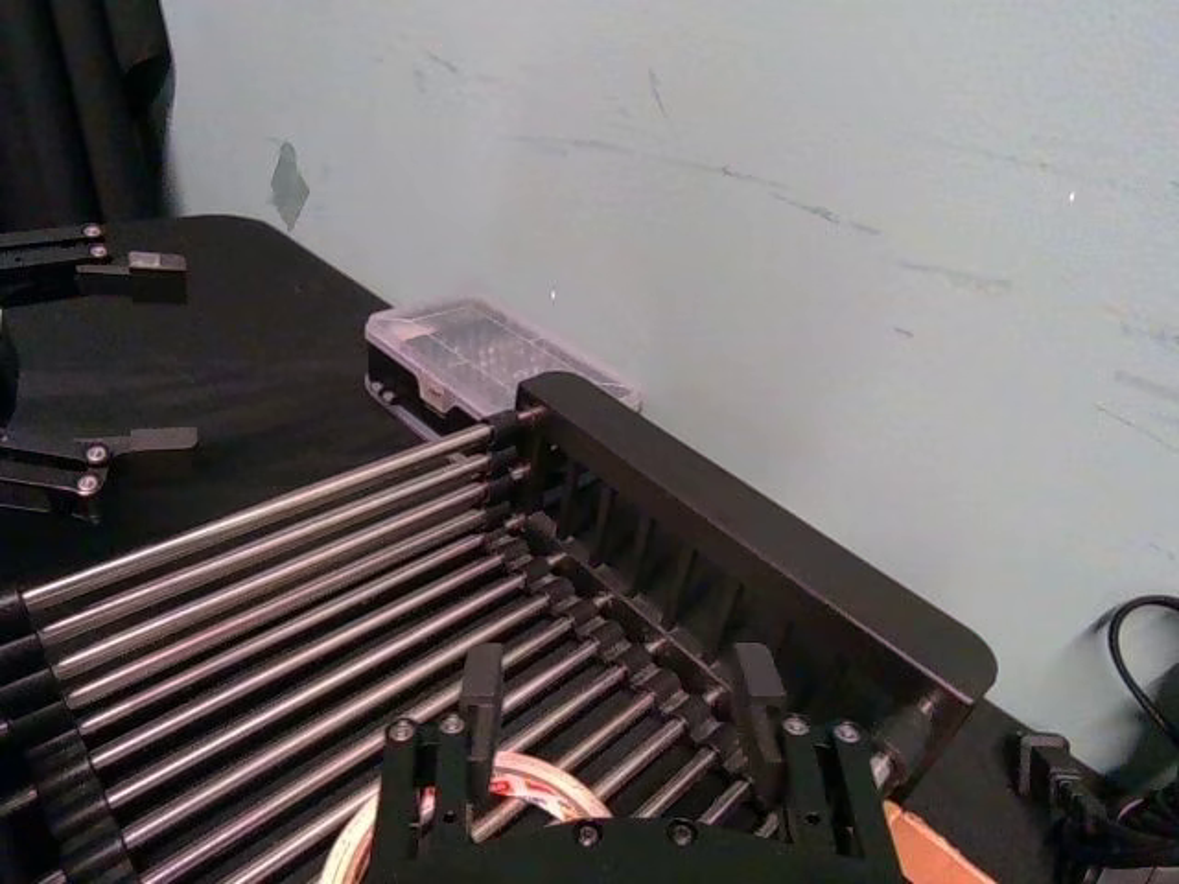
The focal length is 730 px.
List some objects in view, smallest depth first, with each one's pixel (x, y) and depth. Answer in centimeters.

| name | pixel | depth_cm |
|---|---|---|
| tape roll | [535, 781] | 23.9 |
| metal roller rack | [212, 702] | 25.8 |
| clear plastic organizer box | [470, 358] | 42.6 |
| black curtain | [85, 83] | 74.5 |

